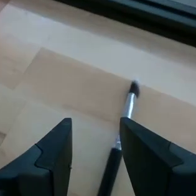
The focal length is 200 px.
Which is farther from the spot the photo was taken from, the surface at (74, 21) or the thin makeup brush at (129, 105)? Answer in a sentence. Of the pair the surface at (74, 21) and the thin makeup brush at (129, 105), the one farther out is the surface at (74, 21).
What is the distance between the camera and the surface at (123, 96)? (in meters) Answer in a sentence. The camera is separated from the surface at (123, 96) by 0.151 meters.
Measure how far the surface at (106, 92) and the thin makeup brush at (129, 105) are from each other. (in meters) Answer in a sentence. Measured point to point, the surface at (106, 92) and the thin makeup brush at (129, 105) are 0.019 meters apart.
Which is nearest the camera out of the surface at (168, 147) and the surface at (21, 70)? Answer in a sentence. Between the surface at (168, 147) and the surface at (21, 70), the lens is nearest to the surface at (168, 147).
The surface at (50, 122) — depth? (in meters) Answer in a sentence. The surface at (50, 122) lies at roughly 0.139 meters from the camera.
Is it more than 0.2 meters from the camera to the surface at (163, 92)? no
